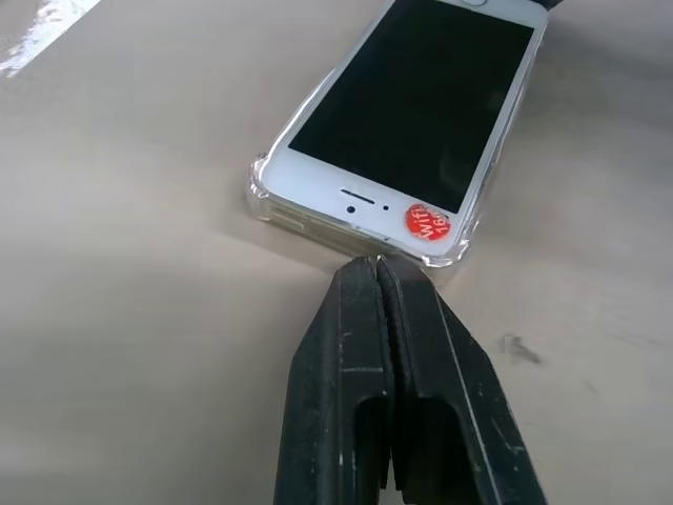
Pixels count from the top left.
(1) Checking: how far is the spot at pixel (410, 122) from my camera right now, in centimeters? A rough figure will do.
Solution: It's 12 centimeters away.
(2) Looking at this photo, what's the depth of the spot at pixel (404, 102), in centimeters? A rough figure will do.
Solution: Its depth is about 13 centimeters.
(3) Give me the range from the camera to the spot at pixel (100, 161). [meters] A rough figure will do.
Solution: It's 0.12 meters away.
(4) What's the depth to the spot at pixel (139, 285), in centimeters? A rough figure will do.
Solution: The depth is 10 centimeters.
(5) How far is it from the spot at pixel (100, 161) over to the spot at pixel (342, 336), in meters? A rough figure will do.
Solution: About 0.09 meters.
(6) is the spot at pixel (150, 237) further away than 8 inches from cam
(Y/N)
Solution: N
